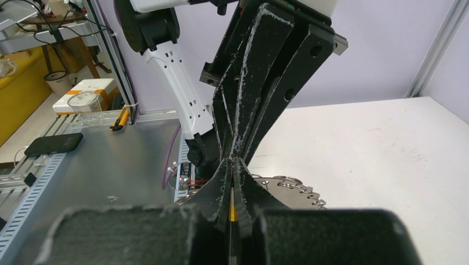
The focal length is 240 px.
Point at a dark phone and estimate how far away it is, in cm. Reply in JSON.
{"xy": [57, 143], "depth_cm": 70.5}
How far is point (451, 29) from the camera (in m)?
0.706
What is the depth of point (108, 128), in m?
0.764
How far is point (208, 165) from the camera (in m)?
0.576
